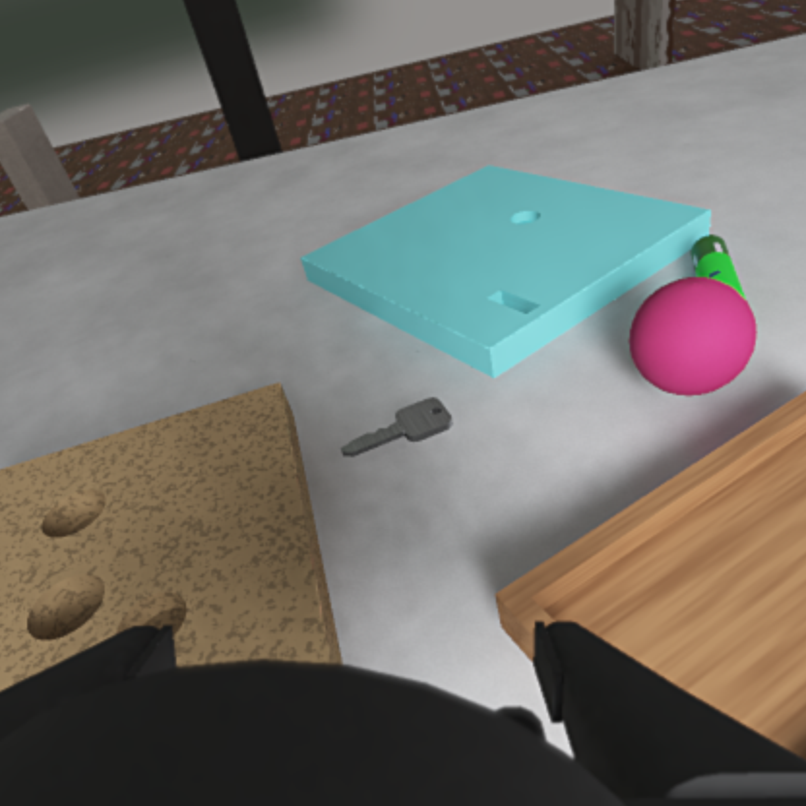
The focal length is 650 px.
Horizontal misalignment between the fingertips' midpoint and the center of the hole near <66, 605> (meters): 0.12
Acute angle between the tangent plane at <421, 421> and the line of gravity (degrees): 88
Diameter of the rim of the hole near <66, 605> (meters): 0.02
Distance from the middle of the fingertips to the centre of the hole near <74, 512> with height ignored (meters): 0.15
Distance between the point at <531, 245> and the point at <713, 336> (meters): 0.13
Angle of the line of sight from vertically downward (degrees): 54
